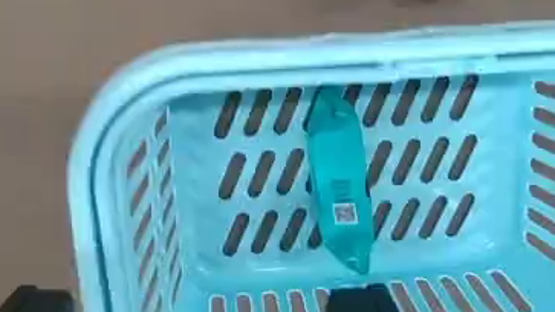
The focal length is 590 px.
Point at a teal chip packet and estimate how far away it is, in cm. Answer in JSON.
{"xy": [337, 152], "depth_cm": 39.4}
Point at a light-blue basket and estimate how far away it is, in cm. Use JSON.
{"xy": [545, 158], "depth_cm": 41.7}
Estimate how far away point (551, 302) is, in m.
0.41
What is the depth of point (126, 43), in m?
0.41
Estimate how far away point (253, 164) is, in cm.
44.0
